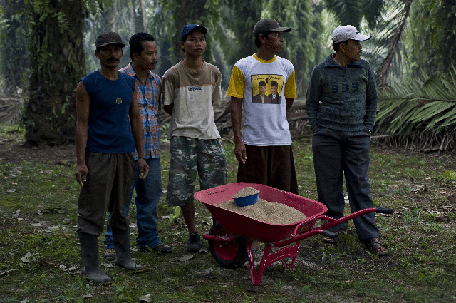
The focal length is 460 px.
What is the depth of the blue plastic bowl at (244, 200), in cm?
372.1
